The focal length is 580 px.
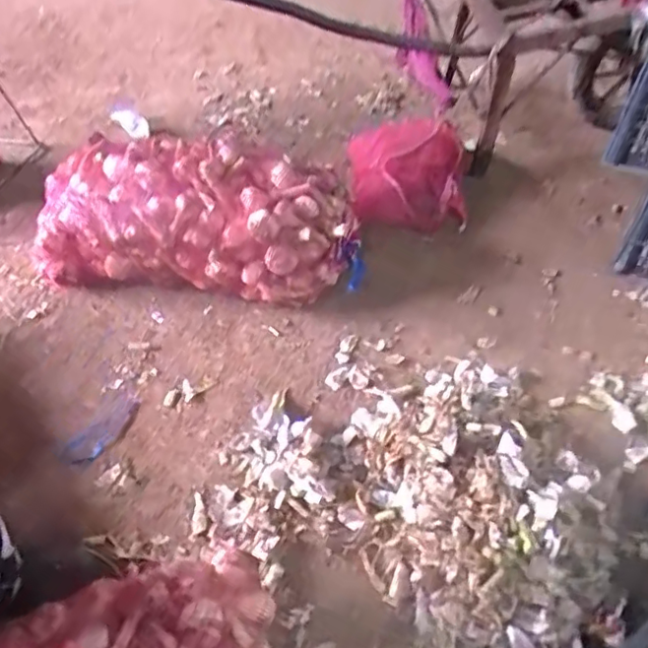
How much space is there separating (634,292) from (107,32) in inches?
59.65

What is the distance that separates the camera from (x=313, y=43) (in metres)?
1.438

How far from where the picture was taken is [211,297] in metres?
1.173

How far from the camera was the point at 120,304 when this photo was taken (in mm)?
1139

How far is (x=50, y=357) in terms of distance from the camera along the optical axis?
1.073m

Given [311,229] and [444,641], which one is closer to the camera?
[444,641]

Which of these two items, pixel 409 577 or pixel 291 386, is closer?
pixel 409 577

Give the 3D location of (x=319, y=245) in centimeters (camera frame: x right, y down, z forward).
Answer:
(-0.8, -14.3, 105.4)

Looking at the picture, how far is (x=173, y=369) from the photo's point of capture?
1070mm

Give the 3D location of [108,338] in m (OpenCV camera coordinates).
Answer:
(-0.412, 0.027, 1.102)

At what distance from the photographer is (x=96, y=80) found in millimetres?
1524

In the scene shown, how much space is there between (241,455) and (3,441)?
15.70 inches

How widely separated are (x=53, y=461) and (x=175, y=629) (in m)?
0.452

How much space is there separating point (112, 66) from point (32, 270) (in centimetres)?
69.3

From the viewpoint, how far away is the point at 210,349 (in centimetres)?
113.5

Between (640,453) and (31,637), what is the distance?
0.939 meters

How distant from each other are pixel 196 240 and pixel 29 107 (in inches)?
32.04

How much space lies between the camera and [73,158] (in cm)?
109.2

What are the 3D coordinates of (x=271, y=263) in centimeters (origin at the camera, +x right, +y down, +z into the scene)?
(-9.7, -11.2, 106.4)

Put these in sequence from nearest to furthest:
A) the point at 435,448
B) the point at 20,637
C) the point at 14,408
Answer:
the point at 20,637 → the point at 435,448 → the point at 14,408

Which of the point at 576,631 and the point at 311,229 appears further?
the point at 311,229

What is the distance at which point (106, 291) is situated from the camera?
1.148 m

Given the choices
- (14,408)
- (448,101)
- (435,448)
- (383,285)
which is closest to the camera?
(435,448)
